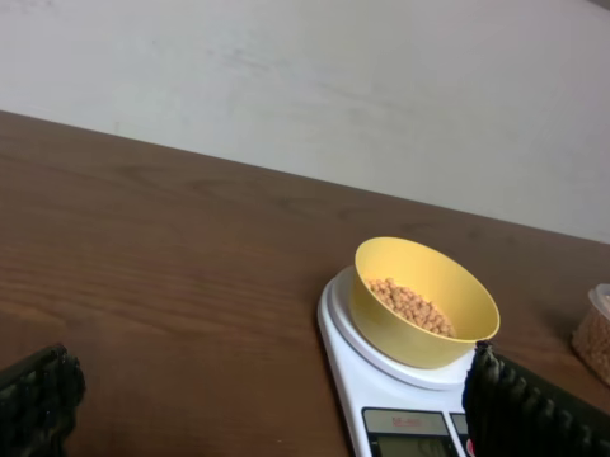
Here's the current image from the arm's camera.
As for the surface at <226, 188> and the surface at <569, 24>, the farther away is the surface at <569, 24>.
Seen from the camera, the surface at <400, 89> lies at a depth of 607 millimetres.
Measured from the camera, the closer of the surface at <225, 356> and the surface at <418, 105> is the surface at <225, 356>.
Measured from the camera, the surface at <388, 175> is 683 millimetres away.
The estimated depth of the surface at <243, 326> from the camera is 336 millimetres.
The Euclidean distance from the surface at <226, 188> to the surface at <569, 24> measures 545 millimetres.
